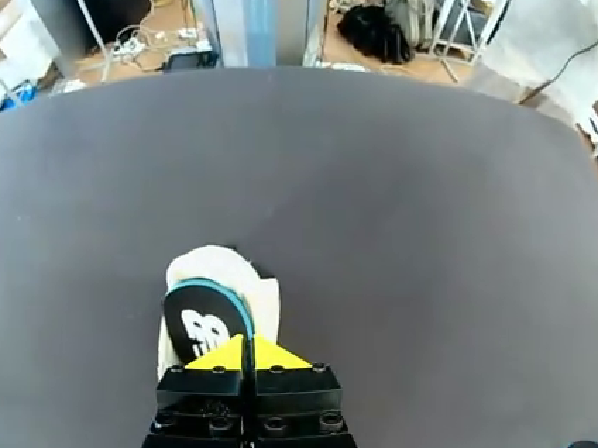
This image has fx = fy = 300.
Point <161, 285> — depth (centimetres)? It's roughly 27.3 cm from the lens.
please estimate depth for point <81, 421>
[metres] Depth: 0.204 m.
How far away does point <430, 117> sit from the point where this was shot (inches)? 15.2 in or so.
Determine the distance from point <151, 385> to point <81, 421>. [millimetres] Just about 110 mm.
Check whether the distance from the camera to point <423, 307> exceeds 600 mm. no
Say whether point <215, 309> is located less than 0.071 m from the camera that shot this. no
